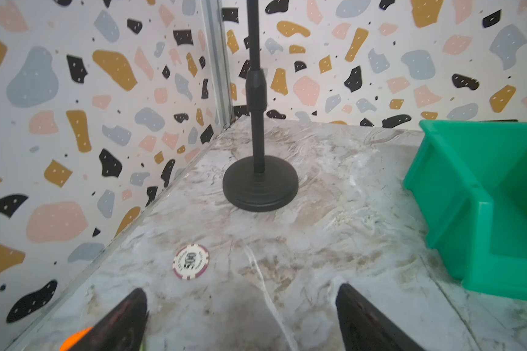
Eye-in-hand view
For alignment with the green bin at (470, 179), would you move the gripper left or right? Right
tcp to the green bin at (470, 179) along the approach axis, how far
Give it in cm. About 10.1 centimeters
